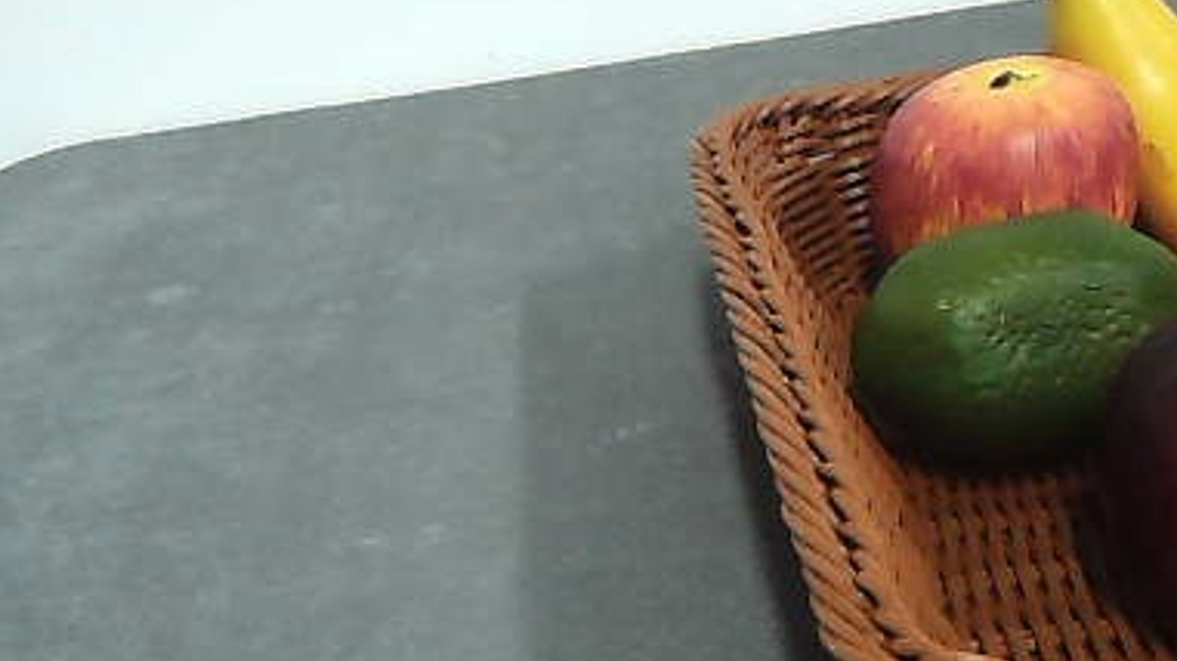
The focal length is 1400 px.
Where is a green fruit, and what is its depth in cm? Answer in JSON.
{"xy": [993, 341], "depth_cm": 31.1}
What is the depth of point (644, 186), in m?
0.563
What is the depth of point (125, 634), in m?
0.355
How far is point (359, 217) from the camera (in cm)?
58.1
